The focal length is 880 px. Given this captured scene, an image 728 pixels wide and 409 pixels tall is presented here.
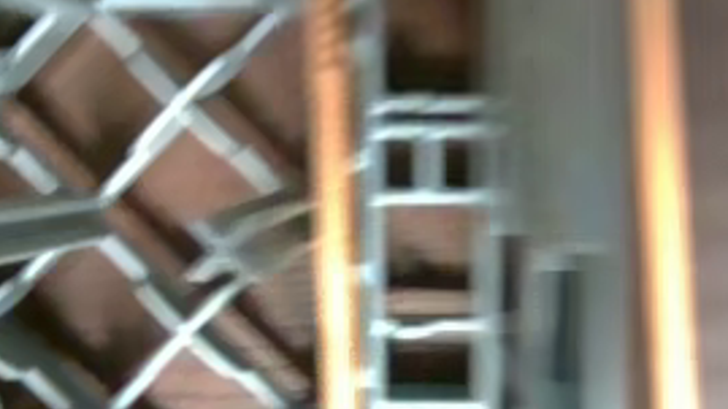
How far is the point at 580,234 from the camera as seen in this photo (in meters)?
0.125

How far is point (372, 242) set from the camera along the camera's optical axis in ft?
0.715

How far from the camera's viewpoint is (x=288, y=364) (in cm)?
22.5

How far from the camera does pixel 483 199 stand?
21.0 centimetres

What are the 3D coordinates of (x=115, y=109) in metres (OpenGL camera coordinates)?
(-0.061, 0.023, -0.227)

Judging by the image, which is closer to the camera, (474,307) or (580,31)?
(580,31)

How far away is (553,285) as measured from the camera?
0.480ft

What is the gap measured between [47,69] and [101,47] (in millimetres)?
15

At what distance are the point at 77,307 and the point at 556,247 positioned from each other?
0.142 meters

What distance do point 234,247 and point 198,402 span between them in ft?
0.351

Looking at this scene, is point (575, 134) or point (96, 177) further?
point (96, 177)

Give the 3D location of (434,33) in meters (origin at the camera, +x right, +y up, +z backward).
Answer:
(0.018, 0.041, -0.215)

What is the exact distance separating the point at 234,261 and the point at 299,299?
9.0 centimetres

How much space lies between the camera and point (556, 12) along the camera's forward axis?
128 mm

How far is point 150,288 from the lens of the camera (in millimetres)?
214

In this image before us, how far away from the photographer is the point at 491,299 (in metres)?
0.210

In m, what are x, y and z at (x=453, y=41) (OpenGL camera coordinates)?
(0.022, 0.039, -0.215)

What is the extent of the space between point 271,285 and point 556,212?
0.107m

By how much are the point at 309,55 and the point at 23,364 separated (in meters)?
0.101

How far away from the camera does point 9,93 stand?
0.225 m

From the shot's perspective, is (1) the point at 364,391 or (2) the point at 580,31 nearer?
(2) the point at 580,31
